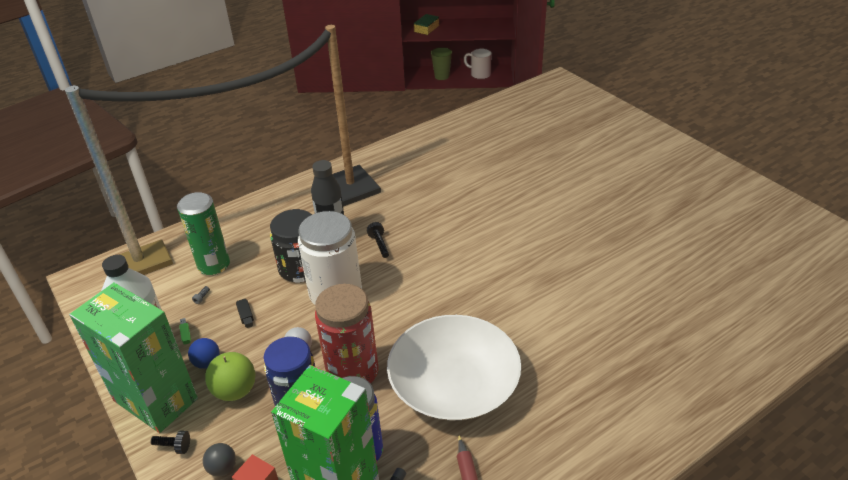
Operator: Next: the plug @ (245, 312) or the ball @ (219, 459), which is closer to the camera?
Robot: The ball
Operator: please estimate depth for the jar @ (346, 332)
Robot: 92.5 cm
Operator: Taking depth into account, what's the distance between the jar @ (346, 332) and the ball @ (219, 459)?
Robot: 21.4 cm
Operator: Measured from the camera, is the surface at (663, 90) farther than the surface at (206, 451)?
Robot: Yes
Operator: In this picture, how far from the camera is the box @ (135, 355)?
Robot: 88.0 cm
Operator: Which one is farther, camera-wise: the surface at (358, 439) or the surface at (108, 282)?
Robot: The surface at (108, 282)
